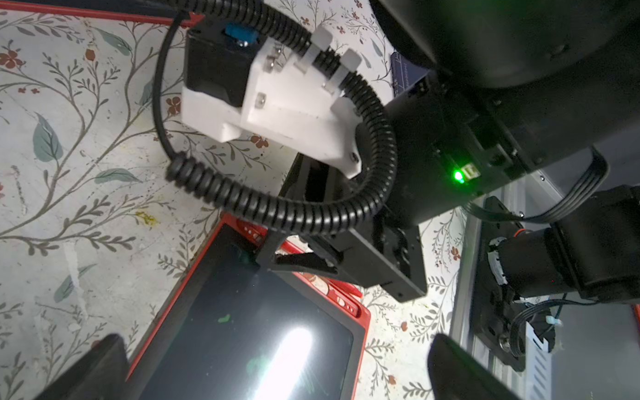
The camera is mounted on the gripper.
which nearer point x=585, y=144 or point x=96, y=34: point x=585, y=144
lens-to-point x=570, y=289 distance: 13.6 inches
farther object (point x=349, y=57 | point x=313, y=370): point x=313, y=370
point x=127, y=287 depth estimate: 6.8 inches
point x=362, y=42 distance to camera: 17.1 inches
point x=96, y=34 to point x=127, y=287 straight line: 7.1 inches
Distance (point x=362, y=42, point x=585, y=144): 14.7 inches
